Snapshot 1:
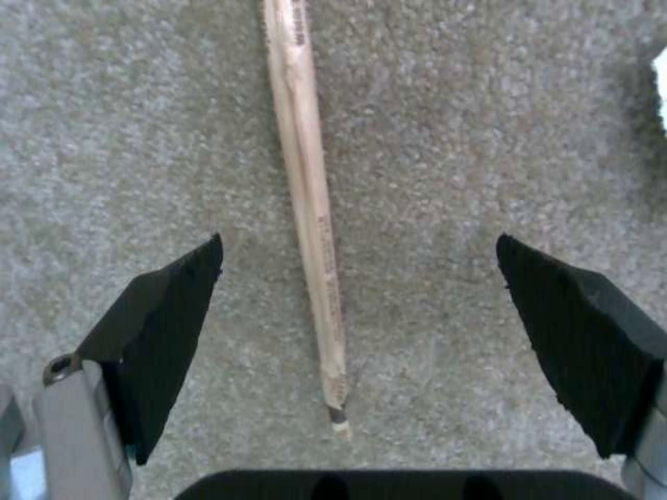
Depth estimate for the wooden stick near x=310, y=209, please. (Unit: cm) 13.5
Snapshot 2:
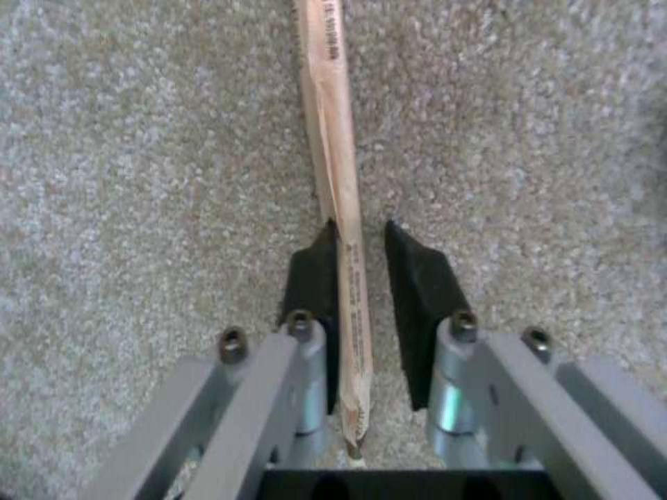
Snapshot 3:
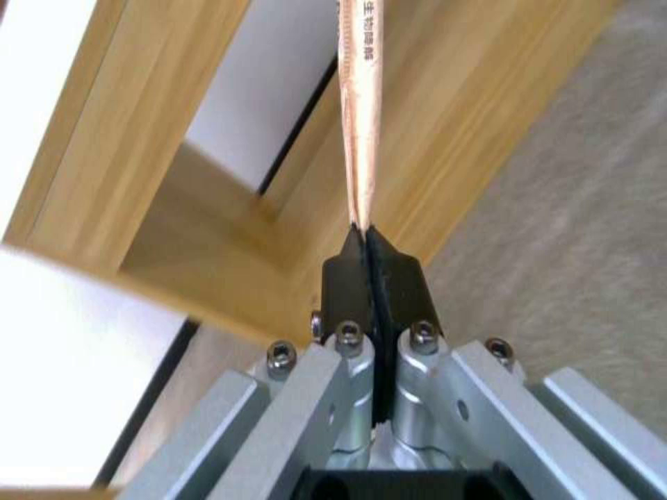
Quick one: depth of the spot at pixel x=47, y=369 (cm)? 92.3
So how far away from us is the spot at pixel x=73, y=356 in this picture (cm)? 93.8
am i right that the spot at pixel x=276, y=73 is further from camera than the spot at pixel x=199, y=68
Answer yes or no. yes
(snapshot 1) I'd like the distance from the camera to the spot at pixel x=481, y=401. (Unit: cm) 15.7
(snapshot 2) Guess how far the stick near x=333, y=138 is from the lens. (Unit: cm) 11.9
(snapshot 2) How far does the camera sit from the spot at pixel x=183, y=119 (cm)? 12.9
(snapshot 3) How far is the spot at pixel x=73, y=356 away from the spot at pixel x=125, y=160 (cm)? 89.2
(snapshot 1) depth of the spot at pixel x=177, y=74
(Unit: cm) 13.8
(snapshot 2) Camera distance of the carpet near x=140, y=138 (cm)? 13.6
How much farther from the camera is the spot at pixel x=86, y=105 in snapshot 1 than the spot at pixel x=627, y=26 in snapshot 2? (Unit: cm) 4.8
